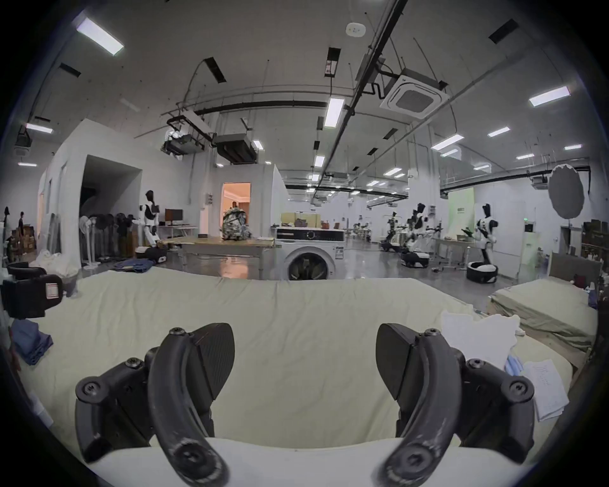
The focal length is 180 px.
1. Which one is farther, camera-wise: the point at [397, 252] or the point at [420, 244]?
the point at [397, 252]
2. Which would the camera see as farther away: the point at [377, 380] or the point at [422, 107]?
the point at [422, 107]
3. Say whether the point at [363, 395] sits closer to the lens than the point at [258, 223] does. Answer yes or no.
yes
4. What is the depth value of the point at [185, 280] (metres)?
roughly 0.82 metres
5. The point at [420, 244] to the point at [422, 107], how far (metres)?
roughly 3.28 metres
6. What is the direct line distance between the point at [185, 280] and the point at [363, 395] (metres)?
roughly 0.95 metres
